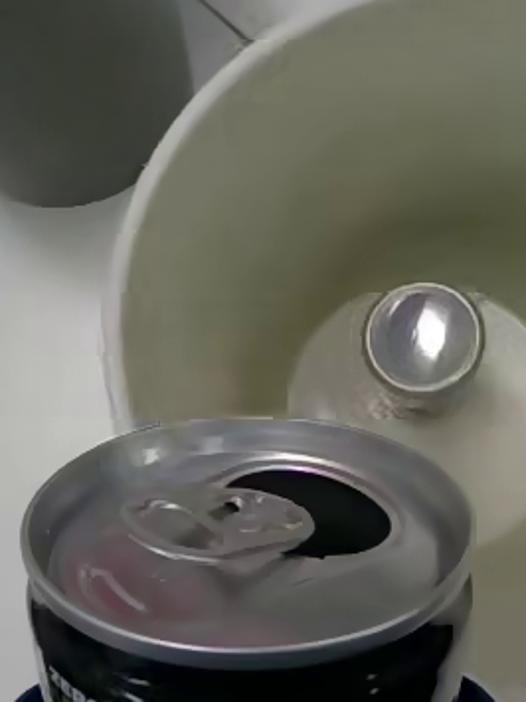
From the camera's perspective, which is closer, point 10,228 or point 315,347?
point 315,347

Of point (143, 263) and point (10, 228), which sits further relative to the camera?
point (10, 228)

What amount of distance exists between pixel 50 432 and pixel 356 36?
29.9 centimetres

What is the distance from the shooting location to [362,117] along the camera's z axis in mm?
290

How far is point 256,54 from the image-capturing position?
9.49 inches

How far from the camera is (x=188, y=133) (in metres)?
0.241

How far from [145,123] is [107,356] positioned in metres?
0.253

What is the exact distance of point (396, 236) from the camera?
39.4cm

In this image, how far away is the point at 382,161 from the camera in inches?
12.66

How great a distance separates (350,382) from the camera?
1.435ft

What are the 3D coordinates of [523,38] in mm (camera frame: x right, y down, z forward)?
(80, -96, 251)

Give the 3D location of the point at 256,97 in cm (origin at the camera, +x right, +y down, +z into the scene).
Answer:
(-0.2, -7.9, 25.3)

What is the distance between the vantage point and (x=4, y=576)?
1.449 feet

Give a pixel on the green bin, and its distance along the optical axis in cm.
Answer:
[436,182], 34.4 cm

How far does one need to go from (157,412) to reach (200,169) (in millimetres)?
79

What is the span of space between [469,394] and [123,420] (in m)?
0.260

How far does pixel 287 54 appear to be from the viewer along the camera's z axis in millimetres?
245

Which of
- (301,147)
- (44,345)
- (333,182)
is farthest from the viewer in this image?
(44,345)
